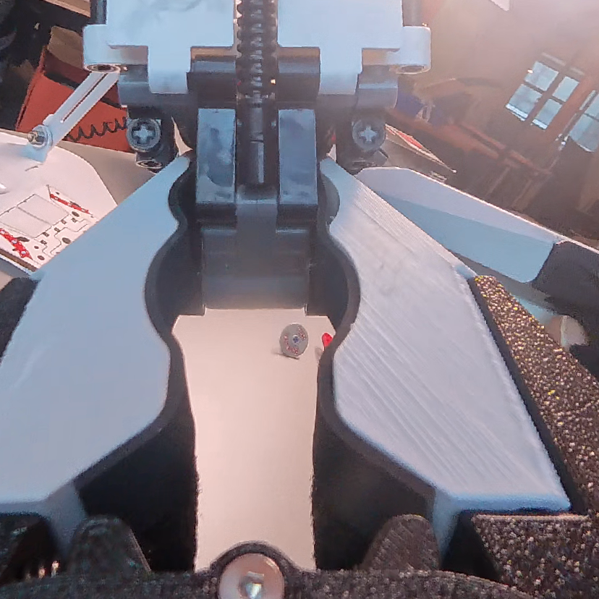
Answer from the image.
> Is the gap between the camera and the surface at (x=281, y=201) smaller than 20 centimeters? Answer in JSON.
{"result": true}
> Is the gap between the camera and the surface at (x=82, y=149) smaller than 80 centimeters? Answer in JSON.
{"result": true}
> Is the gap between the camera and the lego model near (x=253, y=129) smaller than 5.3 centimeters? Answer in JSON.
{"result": false}
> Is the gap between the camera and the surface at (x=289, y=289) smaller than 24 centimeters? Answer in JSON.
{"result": true}
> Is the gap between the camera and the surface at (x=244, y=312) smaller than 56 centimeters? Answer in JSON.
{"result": true}
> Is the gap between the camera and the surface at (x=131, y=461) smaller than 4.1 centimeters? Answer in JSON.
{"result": false}
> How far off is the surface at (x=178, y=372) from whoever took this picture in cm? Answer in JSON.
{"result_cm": 8.0}
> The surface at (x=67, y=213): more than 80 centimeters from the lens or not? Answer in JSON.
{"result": false}
